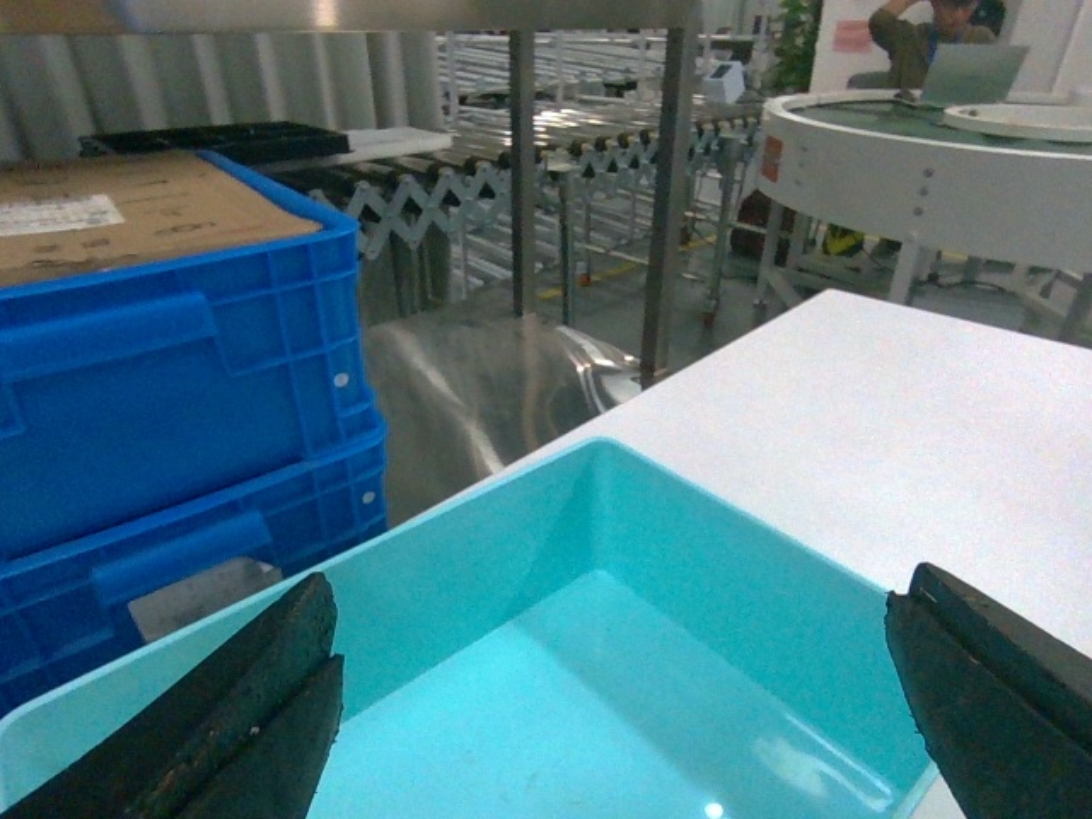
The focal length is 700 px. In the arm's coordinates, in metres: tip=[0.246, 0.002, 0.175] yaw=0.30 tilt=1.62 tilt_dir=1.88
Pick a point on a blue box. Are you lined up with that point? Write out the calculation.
Blue box: at (683, 565)
Where the gripper would land, going straight down: below the picture
Offset right in the picture ~ 0.059 m
Offset up in the picture ~ 0.239 m
Picture right, in the arm's axes = (cos(yaw), sin(yaw)) = (cos(0.30), sin(0.30)) = (0.955, 0.296)
Picture up, in the arm's axes = (-sin(yaw), cos(yaw)) = (-0.296, 0.955)
Move = offset right * picture right + offset up * picture up = 0.059 * (0.955, 0.296) + 0.239 * (-0.296, 0.955) = (-0.014, 0.246) m
New position = tip + move = (0.246, 0.002) + (-0.014, 0.246) = (0.232, 0.248) m
Distance to move = sqrt((-0.014)**2 + 0.246**2) = 0.246 m
Lined up (within 0.02 m)? 0.246 >= 0.02, so no
